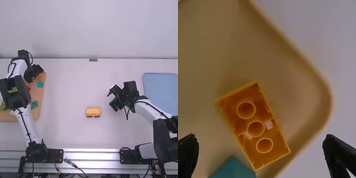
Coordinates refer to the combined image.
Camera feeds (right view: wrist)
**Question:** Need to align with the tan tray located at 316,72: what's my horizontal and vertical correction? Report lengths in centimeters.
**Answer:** right: 4.9 and up: 3.3

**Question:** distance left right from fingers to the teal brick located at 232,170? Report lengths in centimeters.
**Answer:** left: 2.2

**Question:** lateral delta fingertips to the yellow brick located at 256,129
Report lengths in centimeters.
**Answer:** left: 0.2

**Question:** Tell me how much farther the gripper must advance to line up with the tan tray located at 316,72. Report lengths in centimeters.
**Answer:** 4.6

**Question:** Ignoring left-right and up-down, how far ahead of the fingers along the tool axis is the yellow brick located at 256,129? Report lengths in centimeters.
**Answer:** 1.2

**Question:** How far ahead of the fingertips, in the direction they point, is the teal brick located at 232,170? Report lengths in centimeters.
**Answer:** 0.9

